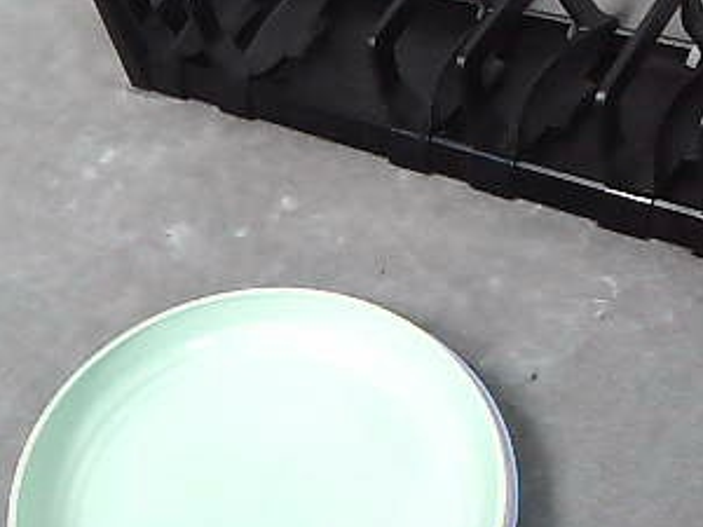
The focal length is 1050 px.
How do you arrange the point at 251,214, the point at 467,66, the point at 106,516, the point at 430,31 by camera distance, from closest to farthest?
the point at 106,516
the point at 467,66
the point at 251,214
the point at 430,31

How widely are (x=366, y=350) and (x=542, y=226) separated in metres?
0.11

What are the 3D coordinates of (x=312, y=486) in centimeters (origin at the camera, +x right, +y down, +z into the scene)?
(-1.6, 9.5, 44.6)

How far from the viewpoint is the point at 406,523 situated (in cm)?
42.7

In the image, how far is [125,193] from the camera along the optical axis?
594 millimetres

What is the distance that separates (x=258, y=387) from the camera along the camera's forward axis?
1.580ft

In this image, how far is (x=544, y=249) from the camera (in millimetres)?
515

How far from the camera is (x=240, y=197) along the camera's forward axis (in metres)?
0.57

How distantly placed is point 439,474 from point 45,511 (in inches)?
6.61

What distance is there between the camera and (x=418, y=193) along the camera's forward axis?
552mm

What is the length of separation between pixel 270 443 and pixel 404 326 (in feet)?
0.26

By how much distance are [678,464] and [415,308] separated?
5.46 inches

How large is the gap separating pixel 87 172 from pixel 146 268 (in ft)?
0.30

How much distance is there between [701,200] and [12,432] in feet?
1.11

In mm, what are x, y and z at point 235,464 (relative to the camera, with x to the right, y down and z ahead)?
(-51, 89, 458)

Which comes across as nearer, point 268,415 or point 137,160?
point 268,415

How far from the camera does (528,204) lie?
1.752ft

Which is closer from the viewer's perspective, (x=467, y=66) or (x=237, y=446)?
(x=237, y=446)

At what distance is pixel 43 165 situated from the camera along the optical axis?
0.62 metres

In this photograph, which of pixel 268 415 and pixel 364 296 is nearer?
pixel 268 415

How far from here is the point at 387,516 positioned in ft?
1.41

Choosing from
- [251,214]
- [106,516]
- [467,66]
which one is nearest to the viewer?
[106,516]

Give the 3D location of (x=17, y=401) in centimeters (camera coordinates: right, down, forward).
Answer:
(-16.6, 6.9, 51.4)
